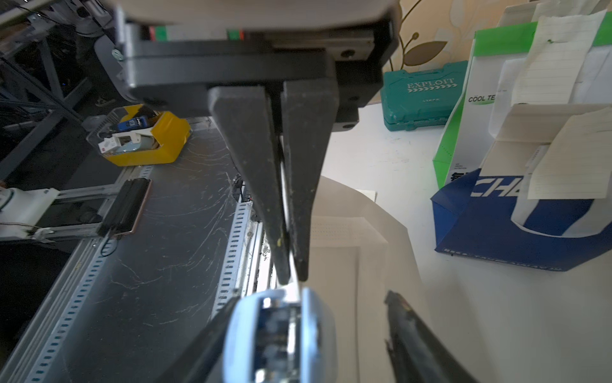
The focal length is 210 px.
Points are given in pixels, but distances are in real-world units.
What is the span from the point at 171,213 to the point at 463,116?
70.8cm

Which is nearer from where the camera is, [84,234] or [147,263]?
[147,263]

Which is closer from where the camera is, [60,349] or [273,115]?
[273,115]

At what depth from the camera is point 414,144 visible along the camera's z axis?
21.52 inches

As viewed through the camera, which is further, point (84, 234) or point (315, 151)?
point (84, 234)

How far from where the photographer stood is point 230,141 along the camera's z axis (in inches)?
3.50

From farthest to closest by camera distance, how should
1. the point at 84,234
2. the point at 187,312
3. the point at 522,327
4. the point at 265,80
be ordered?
the point at 84,234
the point at 187,312
the point at 522,327
the point at 265,80

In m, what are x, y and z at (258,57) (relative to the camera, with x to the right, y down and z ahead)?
(-0.021, -0.048, 0.086)

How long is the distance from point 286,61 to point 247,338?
0.312 feet

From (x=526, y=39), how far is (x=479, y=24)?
352mm

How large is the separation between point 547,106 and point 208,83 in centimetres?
29.1

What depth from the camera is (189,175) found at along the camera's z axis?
0.665m

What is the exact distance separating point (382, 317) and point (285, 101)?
18.6 centimetres

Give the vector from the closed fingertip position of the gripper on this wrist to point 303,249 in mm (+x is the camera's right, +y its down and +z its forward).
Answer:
(-4, -22, 11)

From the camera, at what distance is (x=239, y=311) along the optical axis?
76 millimetres

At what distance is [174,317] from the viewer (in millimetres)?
443

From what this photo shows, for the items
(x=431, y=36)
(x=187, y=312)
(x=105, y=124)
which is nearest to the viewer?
(x=187, y=312)

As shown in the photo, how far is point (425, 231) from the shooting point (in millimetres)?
427

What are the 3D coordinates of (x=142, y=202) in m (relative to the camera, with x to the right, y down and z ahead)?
(-0.502, 0.041, 0.636)

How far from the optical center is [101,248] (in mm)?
586

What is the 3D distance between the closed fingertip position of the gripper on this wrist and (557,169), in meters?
0.314

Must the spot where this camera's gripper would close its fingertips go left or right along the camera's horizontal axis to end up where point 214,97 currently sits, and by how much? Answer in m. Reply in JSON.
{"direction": "left", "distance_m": 0.038}

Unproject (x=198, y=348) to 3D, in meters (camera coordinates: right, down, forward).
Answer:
(-0.035, 0.046, 0.066)

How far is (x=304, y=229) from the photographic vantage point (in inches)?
4.12

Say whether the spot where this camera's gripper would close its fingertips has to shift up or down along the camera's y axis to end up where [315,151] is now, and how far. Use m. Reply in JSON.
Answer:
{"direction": "up", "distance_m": 0.066}

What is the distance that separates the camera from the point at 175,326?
0.433m

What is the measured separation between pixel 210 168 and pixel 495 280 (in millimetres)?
718
